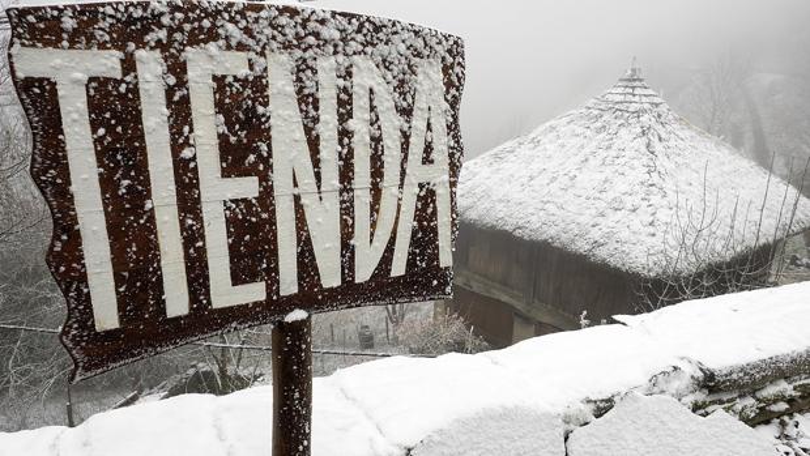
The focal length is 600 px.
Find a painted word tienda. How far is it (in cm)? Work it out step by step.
Pixel: (285, 167)
Opposite edges: (69, 156), (450, 179)
Apparent span = √((450 − 69)² + (179 − 156)²) = 382 px
True span ≈ 54.6 cm
Distance from the camera = focal length × true span ÷ apparent span = 600 × 54.6 ÷ 382 = 85.8 cm
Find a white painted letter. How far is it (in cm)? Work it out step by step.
Pixel: (82, 160)
Opposite edges: (62, 50), (109, 327)
Apparent span = √((109 − 62)² + (327 − 50)²) = 281 px
True span ≈ 37.6 cm
Distance from the camera = focal length × true span ÷ apparent span = 600 × 37.6 ÷ 281 = 80.3 cm
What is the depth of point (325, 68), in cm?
86.9
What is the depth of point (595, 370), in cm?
110.4
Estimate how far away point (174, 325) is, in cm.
85.2
